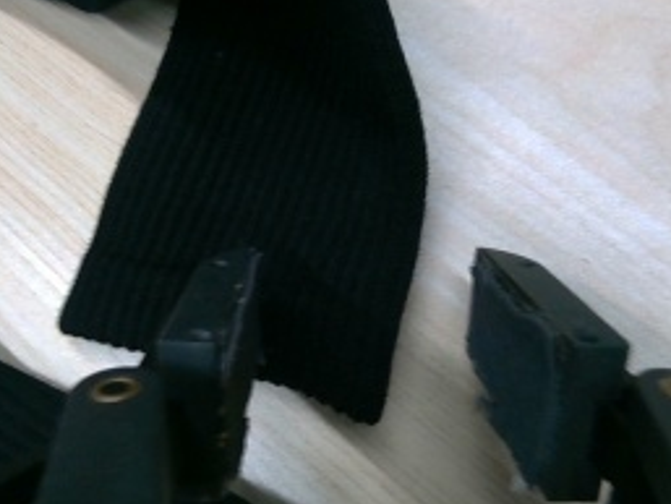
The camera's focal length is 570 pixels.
Input: What's the z-distance of point (640, 424) from the camera? Roughly is fine.
Output: Estimated at 63 millimetres.
Input: What's the z-distance of point (630, 97) from the camera? Roughly is fine.
Output: Estimated at 118 millimetres.
Input: What's the z-distance of point (176, 296) from the camera? Roughly is fine.
Output: Estimated at 109 millimetres.
